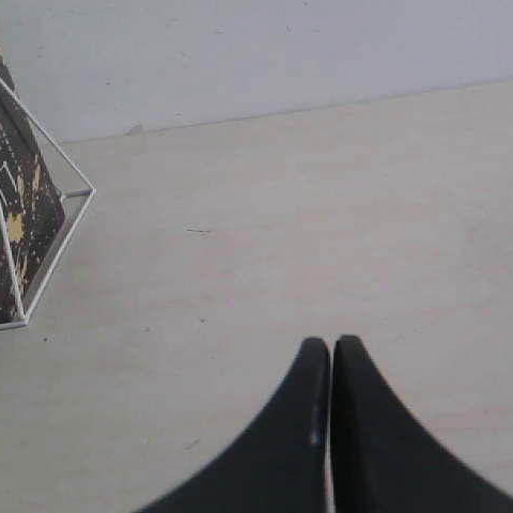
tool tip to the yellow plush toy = yellow plush toy not found
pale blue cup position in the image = not visible
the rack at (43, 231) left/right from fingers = 25 cm to the left
